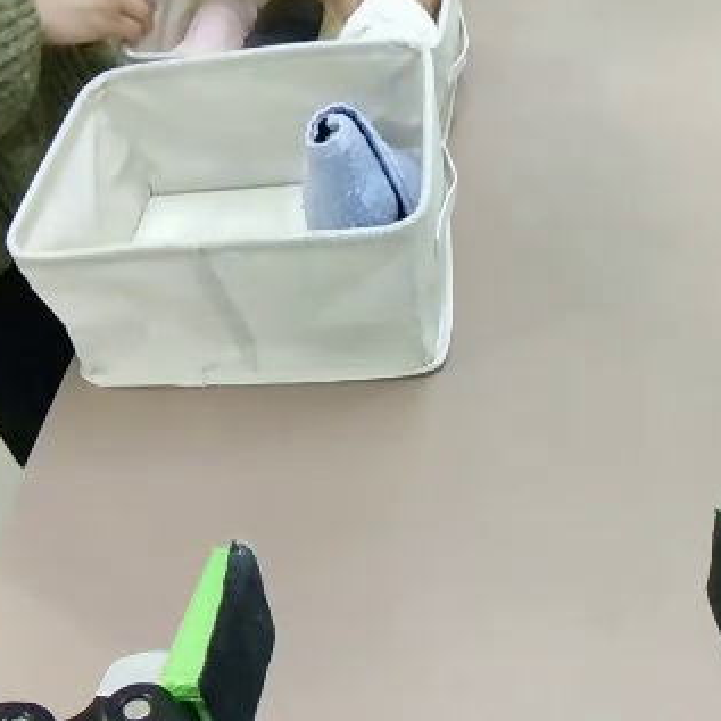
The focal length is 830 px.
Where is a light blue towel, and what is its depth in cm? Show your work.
Location: (360, 183)
Edge pixels: (361, 117), (361, 226)
Apparent size = 226 - 117 = 109 px
Actual size ≈ 6.6 cm
Depth = focal length * actual size / apparent size = 830 * 6.6 / 109 = 50.3 cm
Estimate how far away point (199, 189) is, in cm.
73.1
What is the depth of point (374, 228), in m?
0.474
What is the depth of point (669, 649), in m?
0.437
